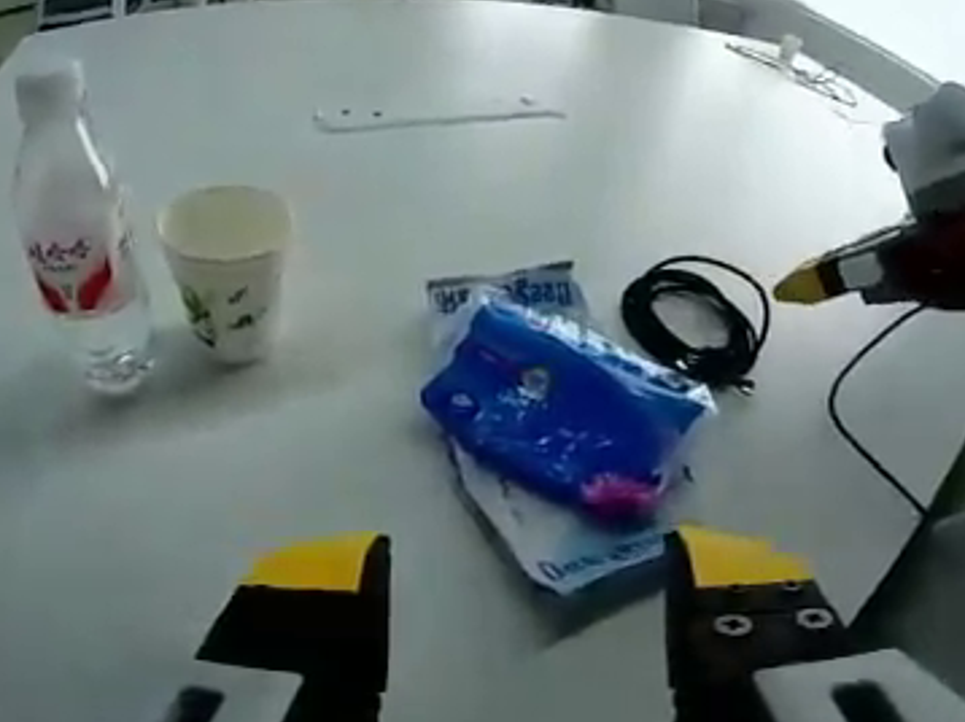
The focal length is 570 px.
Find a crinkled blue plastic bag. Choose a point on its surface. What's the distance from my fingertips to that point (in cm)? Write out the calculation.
Where the fingertips would meet: at (517, 508), depth ≈ 12.4 cm
Crinkled blue plastic bag: at (545, 400), depth ≈ 29.0 cm
Ahead = object depth − fingertip depth = 29.0 − 12.4 = 16.6 cm
Right of the fingertips ≈ 1.1 cm
Down from the fingertips ≈ 0.7 cm
Distance = √(ahead² + right² + down²) = √(16.6² + 1.1² + 0.7²) = 16.7 cm
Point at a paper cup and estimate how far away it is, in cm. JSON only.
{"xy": [222, 233], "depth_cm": 28.4}
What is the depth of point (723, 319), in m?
0.42
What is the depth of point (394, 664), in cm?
18.9
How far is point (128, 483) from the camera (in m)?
0.21
